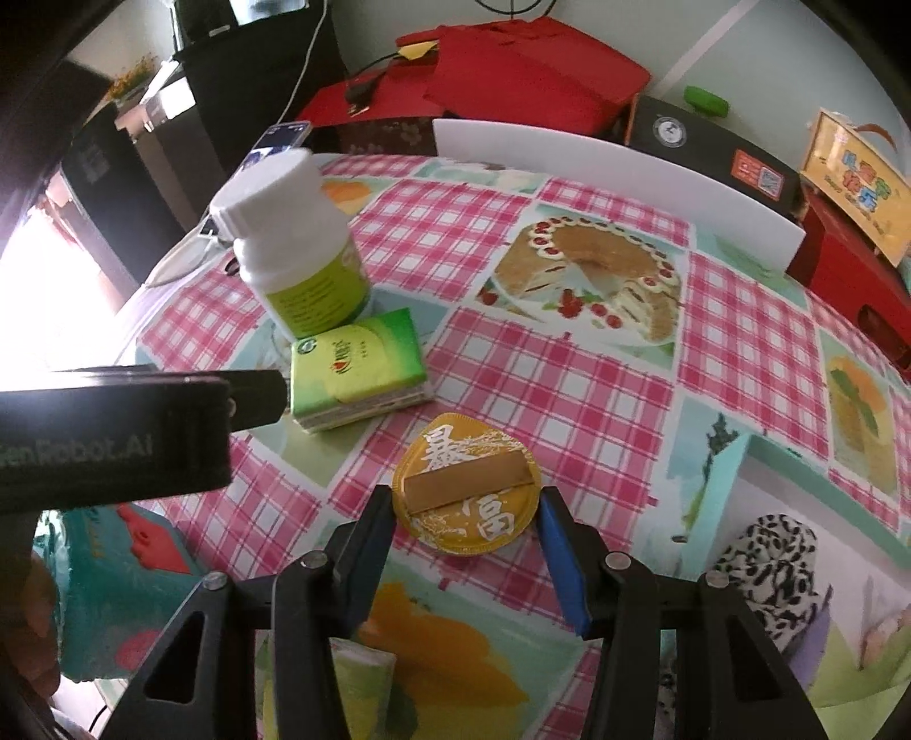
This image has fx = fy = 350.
- Scanning the photo from top to bottom, which of the white bottle located at (299,258) or the yellow round packet located at (476,525) would you reach last?
- The yellow round packet.
- If you kept only the pixel columns with index above width / 2, would the white bottle located at (299,258) still be visible?
- No.
- Does the yellow round packet located at (476,525) sit sideways between the white bottle located at (299,258) and the image's right edge?
- Yes.
